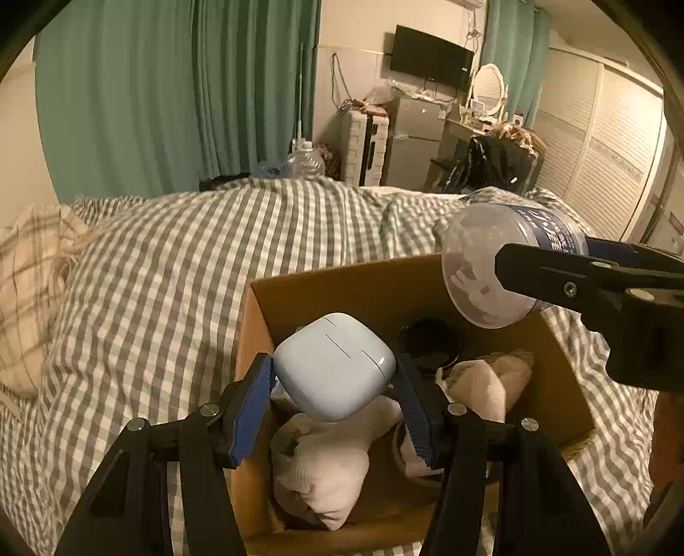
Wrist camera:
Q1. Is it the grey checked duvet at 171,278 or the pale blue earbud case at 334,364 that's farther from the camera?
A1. grey checked duvet

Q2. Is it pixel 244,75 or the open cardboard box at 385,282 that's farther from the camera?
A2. pixel 244,75

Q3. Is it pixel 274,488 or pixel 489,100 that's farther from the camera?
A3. pixel 489,100

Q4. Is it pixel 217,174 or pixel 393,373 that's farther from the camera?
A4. pixel 217,174

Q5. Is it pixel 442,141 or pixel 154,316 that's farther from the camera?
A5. pixel 442,141

